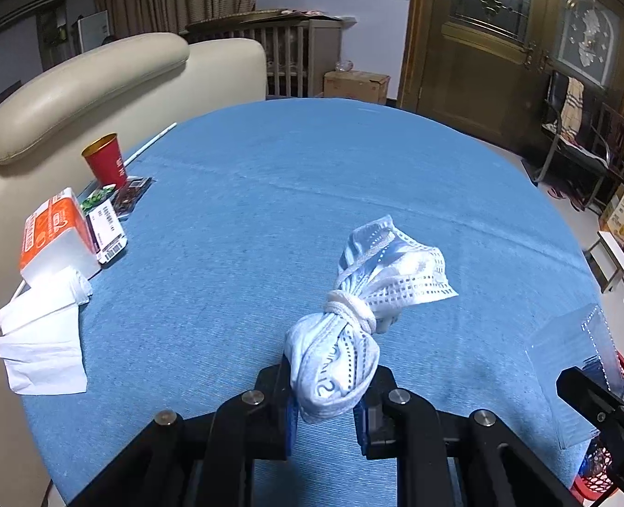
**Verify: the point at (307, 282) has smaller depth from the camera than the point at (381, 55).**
yes

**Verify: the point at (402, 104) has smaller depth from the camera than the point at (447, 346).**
no

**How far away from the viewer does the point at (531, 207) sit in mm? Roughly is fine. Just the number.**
346

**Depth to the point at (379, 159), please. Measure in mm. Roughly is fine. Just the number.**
402

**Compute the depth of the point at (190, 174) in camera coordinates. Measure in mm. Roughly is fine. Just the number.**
380

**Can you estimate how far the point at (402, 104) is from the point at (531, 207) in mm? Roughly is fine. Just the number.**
2253

